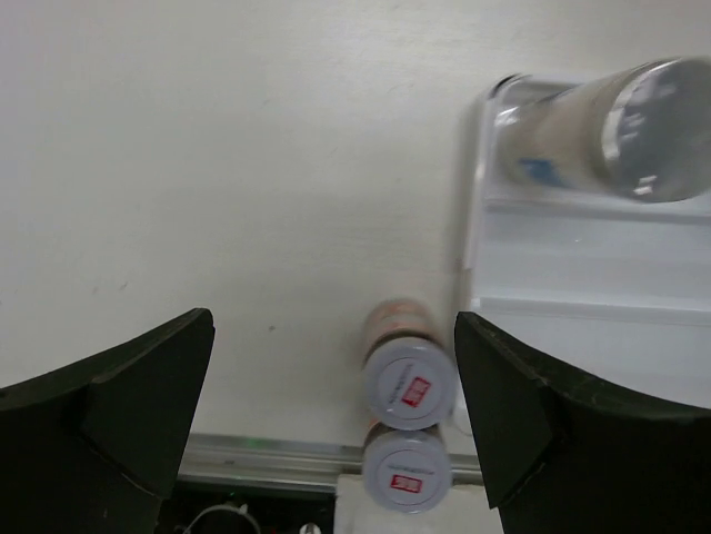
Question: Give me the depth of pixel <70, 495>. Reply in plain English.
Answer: It's roughly 76mm from the lens.

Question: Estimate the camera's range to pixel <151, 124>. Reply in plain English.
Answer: Pixel <151, 124> sits about 342mm away.

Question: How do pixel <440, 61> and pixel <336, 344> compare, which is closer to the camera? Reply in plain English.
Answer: Pixel <440, 61>.

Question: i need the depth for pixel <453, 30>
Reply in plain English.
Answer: It's about 314mm away.

